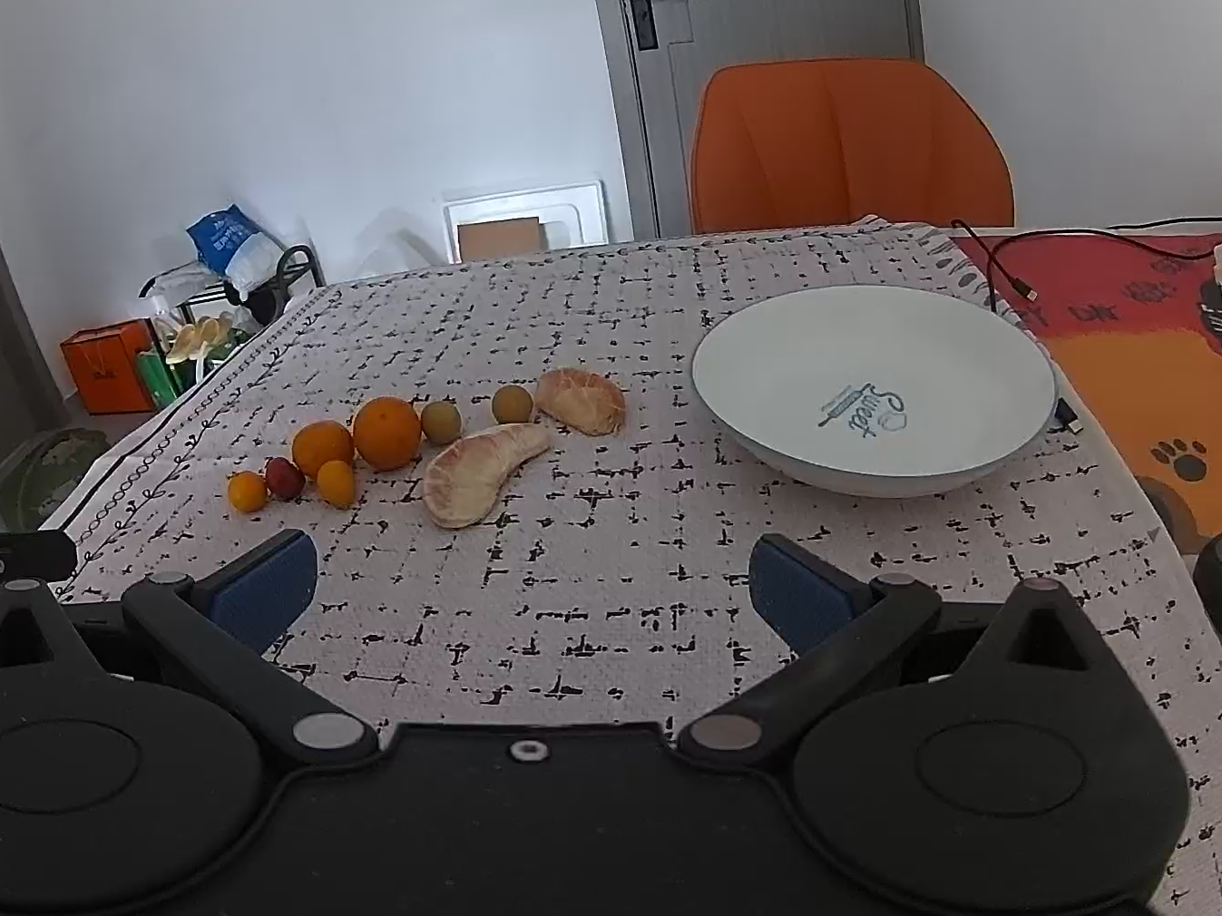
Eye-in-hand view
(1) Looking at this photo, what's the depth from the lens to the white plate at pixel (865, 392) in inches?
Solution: 14.3 inches.
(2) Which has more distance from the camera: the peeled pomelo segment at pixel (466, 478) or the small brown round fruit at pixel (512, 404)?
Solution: The small brown round fruit.
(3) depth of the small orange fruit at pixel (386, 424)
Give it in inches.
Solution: 15.2 inches.
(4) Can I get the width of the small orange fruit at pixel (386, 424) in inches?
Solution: 1.6 inches.
